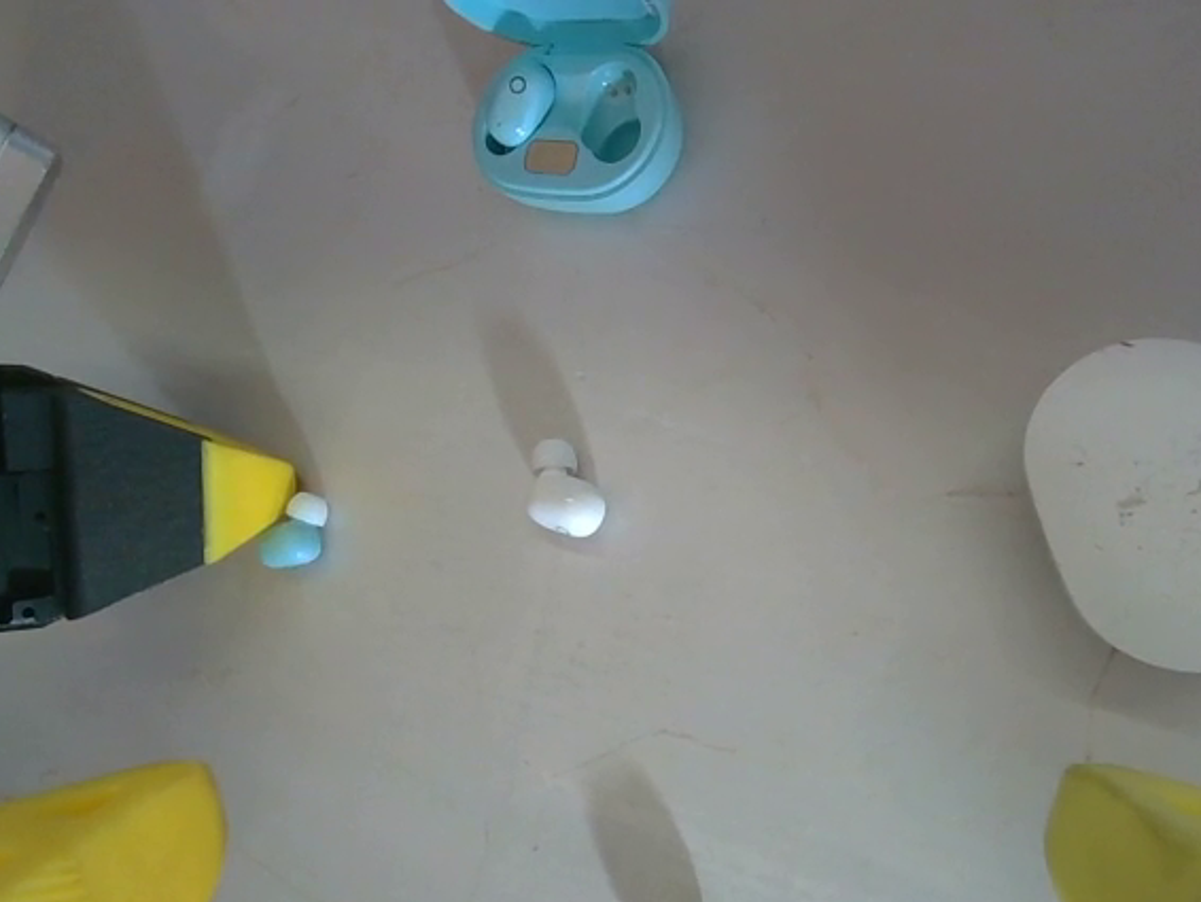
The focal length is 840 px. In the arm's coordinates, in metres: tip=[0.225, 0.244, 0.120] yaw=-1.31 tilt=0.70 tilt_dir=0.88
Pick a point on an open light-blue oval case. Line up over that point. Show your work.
Open light-blue oval case: pixel (650, 149)
Spot straight below the gripper: (840, 692)
Gap right in the image ≈ -0.039 m
Gap up in the image ≈ 0.128 m
Image right, in the arm's axes = (cos(yaw), sin(yaw)) = (cos(-1.31), sin(-1.31)) = (0.258, -0.966)
Image up, in the arm's axes = (-sin(yaw), cos(yaw)) = (0.966, 0.258)
Move = gap right * image right + gap up * image up = -0.039 * (0.258, -0.966) + 0.128 * (0.966, 0.258) = (0.114, 0.071) m
Target = tip + move = (0.225, 0.244) + (0.114, 0.071) = (0.339, 0.315) m
Length of the move = sqrt(0.114^2 + 0.071^2) = 0.134 m
Lined up before moving (within 0.02 m)? 0.134 >= 0.02, so no
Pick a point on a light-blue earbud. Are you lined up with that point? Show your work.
Light-blue earbud: pixel (285, 544)
Spot straight below the gripper: (840, 692)
Gap right in the image ≈ -0.164 m
Gap up in the image ≈ 0.036 m
Image right, in the arm's axes = (cos(yaw), sin(yaw)) = (cos(-1.31), sin(-1.31)) = (0.258, -0.966)
Image up, in the arm's axes = (-sin(yaw), cos(yaw)) = (0.966, 0.258)
Move = gap right * image right + gap up * image up = -0.164 * (0.258, -0.966) + 0.036 * (0.966, 0.258) = (-0.008, 0.168) m
Target = tip + move = (0.225, 0.244) + (-0.008, 0.168) = (0.217, 0.412) m
Length of the move = sqrt((-0.008)^2 + 0.168^2) = 0.168 m
Lined up (within 0.02 m)? 0.168 >= 0.02, so no
